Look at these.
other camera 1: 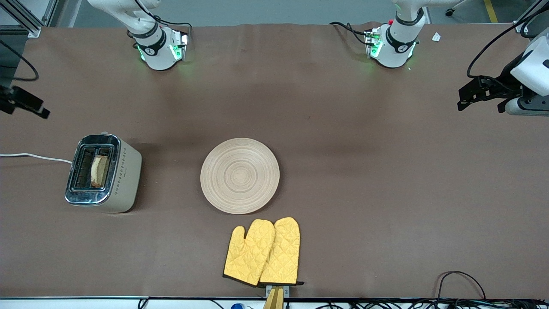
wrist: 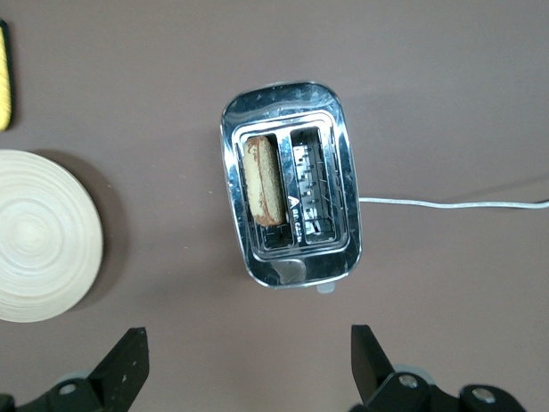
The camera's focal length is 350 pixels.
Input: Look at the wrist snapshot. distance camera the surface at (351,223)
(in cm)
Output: Approximately 42.0 centimetres
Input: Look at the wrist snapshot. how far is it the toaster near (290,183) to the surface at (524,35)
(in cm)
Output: Approximately 47.4 centimetres
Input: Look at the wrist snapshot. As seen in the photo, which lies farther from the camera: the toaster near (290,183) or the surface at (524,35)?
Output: The surface at (524,35)
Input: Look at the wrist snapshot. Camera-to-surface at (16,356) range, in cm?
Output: Approximately 66.0 centimetres
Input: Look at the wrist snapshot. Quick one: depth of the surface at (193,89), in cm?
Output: Approximately 58.3 centimetres
